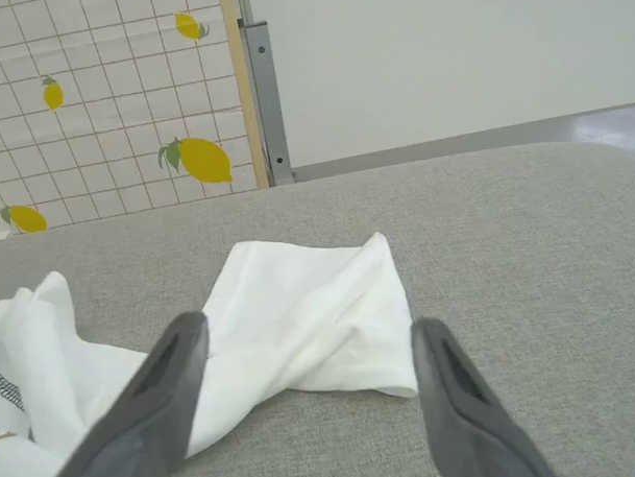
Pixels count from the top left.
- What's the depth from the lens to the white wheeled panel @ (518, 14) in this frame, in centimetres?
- 103.6 centimetres.
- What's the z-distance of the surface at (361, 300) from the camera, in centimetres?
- 24.5 centimetres.
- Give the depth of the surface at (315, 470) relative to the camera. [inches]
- 7.3 inches.
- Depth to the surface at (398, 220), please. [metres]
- 0.339 metres.
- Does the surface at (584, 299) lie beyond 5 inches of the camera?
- Yes.
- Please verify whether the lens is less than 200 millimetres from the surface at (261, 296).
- No.
